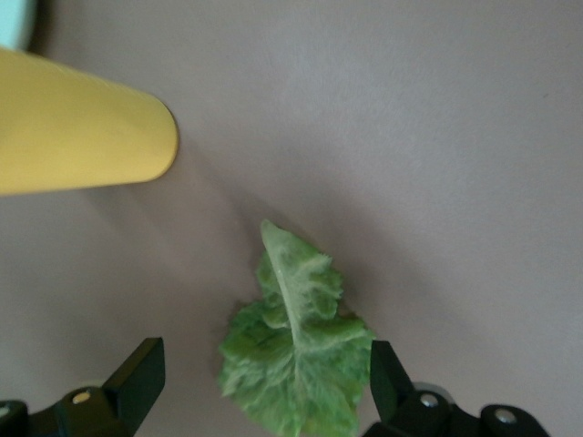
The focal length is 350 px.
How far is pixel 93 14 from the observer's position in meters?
0.25

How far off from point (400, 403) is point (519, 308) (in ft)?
0.58

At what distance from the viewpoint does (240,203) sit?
254 millimetres

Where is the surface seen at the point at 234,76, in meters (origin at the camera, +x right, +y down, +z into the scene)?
(-0.041, -0.098, 0.240)

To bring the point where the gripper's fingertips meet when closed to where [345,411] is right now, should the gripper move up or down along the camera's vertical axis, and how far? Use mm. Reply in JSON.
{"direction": "down", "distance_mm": 78}

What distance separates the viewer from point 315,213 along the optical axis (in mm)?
248

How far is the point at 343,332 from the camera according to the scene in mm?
237

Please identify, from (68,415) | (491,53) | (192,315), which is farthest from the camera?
(192,315)

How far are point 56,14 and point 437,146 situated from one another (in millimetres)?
282

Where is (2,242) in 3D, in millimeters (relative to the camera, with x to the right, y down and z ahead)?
(-238, 18, 285)

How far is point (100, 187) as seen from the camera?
10.47 inches

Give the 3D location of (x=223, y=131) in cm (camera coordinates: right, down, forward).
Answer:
(-4.9, -6.2, 24.7)

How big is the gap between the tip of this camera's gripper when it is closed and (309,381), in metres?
0.11

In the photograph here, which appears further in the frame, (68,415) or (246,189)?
(246,189)

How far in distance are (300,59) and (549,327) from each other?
0.25 m

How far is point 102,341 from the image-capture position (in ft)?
0.94

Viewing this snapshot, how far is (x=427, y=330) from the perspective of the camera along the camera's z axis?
9.85 inches

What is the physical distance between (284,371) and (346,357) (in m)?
0.04

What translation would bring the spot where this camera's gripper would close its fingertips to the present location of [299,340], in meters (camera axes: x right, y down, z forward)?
(0.014, 0.023, 0.077)

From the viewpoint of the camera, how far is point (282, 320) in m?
0.24

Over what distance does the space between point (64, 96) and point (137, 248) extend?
0.14 meters

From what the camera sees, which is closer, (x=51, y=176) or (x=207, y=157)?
(x=51, y=176)

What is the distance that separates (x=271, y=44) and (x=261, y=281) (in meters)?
0.16

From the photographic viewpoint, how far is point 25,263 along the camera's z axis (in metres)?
0.28

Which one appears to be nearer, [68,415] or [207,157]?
[68,415]

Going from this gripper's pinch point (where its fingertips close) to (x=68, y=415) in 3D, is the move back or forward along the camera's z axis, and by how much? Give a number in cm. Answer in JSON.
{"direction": "back", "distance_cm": 6.6}

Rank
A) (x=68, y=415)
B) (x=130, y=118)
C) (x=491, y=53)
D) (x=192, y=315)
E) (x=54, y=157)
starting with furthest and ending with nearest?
(x=192, y=315) > (x=491, y=53) > (x=130, y=118) > (x=54, y=157) > (x=68, y=415)
